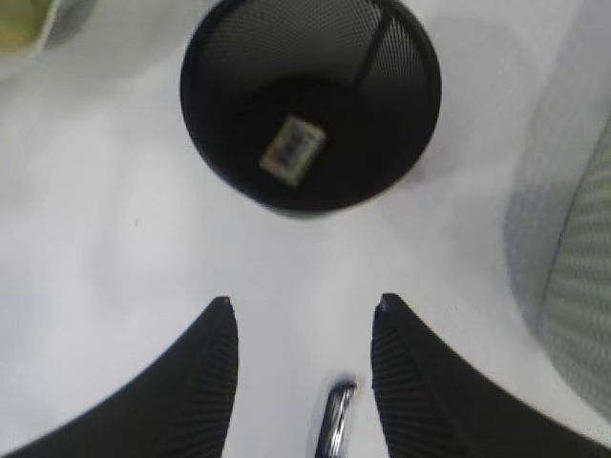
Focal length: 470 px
Give me the side offset to the eraser @ x=293, y=147, measured from the fingertips. (Unit: centimeters) Return JSON. Count left as positive.
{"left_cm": 0.2}

Would the hand remain short of the eraser @ x=293, y=147 following a 6 cm forward move along its axis? Return JSON.
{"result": true}

